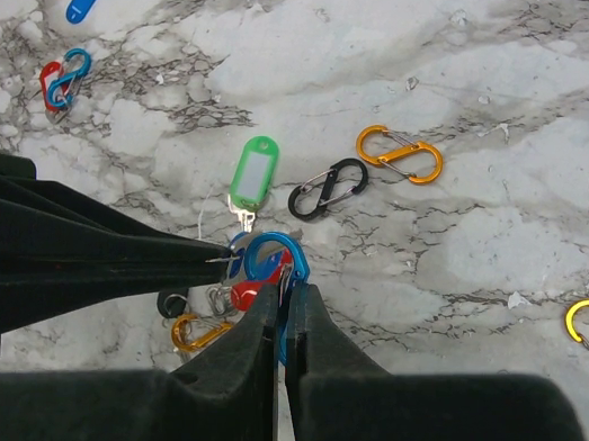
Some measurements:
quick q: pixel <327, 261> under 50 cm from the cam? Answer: Yes
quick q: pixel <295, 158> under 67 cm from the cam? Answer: Yes
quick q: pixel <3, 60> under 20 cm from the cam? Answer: No
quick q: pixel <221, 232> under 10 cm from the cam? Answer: No
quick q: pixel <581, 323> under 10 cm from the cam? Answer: No
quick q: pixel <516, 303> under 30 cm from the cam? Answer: Yes
